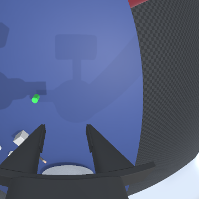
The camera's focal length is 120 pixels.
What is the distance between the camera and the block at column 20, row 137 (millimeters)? I'd say 242 millimeters.
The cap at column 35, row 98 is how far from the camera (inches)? Close to 8.7 inches.
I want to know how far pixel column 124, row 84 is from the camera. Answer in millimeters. Looks like 283 millimeters.
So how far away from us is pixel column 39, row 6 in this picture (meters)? It's 0.159 meters away.
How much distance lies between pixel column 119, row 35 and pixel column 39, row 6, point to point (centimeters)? That's roughly 18.0 centimeters.
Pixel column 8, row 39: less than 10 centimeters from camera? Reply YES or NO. NO
